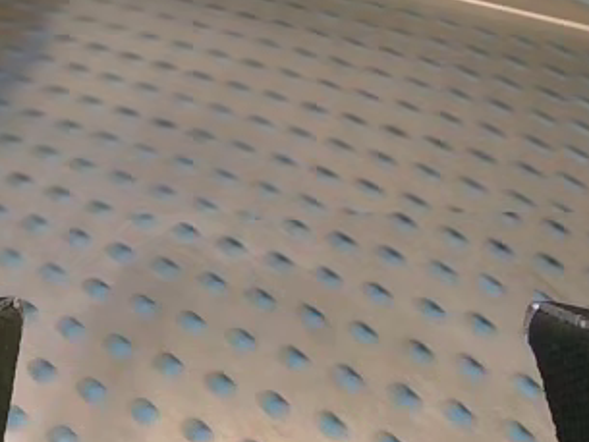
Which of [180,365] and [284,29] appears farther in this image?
[284,29]

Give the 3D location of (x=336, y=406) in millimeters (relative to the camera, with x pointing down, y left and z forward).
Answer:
(47, -10, 196)

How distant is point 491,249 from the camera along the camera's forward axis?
23.6 cm

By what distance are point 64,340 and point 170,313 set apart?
1.19 inches

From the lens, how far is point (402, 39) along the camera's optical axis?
304 millimetres

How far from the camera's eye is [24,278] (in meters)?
0.214

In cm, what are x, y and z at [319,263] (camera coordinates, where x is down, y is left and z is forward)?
(1.3, -0.6, 22.7)

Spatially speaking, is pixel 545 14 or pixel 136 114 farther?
pixel 545 14

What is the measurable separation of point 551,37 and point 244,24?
118 millimetres

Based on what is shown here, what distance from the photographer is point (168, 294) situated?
21.4cm

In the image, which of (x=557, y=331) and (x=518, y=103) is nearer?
(x=557, y=331)

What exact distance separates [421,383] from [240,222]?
7.2 cm

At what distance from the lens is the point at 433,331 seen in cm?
21.5

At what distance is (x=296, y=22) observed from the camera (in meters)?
0.307

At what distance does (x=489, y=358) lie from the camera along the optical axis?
210 millimetres

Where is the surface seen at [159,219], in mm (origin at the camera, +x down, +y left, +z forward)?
(0, 43, 234)

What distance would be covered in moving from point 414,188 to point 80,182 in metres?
0.108

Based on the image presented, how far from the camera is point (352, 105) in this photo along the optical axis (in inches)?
10.89

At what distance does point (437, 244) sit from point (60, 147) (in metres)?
0.127

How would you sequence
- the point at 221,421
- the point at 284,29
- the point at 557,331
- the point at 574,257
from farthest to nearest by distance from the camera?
the point at 284,29, the point at 574,257, the point at 221,421, the point at 557,331

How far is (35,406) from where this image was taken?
187 millimetres

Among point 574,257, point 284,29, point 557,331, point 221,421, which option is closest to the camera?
point 557,331

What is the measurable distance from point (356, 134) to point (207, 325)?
0.094 m
